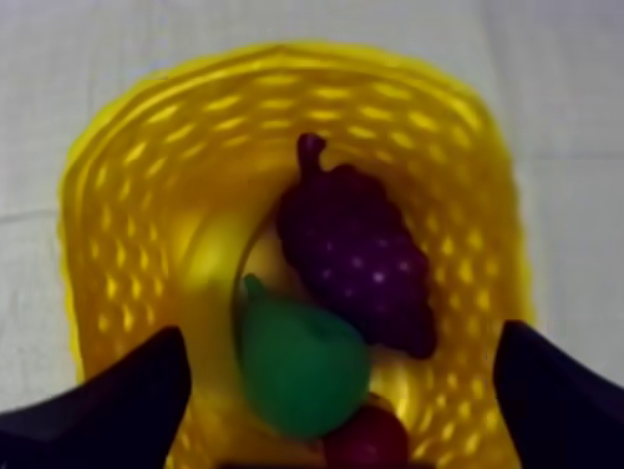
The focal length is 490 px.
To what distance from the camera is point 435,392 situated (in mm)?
252

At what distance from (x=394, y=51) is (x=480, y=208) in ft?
0.47

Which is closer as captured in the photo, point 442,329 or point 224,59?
point 224,59

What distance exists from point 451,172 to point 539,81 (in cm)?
14.6

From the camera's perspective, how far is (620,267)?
296mm

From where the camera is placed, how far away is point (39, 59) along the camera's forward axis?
0.28 metres

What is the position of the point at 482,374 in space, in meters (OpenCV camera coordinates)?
(0.083, 0.069, 0.220)

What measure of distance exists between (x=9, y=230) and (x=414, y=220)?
253 millimetres

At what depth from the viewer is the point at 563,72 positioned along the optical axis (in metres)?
0.31

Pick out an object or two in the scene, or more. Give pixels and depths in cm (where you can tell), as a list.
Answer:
- yellow basket [117,225]: 20.4 cm
- green pear [302,366]: 20.6 cm
- small red fruit [365,443]

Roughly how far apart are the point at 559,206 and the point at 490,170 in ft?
0.44

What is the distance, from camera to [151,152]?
216 millimetres

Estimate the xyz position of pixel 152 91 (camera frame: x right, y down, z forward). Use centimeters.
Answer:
(-6.4, -5.6, 18.0)

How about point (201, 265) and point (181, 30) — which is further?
point (181, 30)

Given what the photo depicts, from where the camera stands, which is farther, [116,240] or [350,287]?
[350,287]

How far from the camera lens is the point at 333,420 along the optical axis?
8.16 inches

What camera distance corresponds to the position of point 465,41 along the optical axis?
0.31 m

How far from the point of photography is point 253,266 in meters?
0.27
